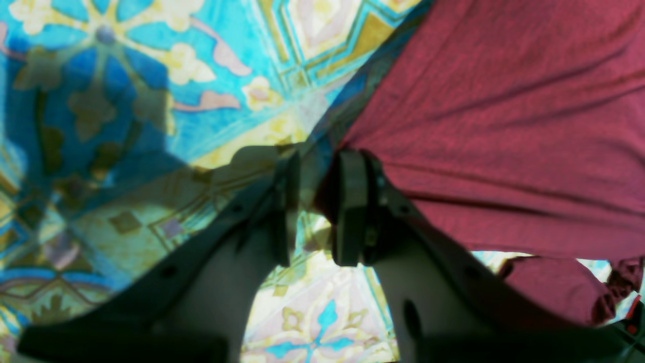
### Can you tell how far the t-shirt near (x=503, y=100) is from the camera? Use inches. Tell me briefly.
Approximately 5.7 in.

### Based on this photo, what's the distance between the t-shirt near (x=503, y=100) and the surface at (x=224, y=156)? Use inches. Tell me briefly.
Straight line: 5.6 in.

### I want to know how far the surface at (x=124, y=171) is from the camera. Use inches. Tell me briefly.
About 3.8 in from the camera.

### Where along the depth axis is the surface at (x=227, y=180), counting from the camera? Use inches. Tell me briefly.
About 4.4 in.

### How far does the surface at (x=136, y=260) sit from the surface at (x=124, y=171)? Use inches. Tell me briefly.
That's roughly 1.5 in.

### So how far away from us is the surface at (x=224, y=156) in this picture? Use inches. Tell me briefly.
It's roughly 4.3 in from the lens.

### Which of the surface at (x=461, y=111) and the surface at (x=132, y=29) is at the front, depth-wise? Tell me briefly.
It's the surface at (x=132, y=29).

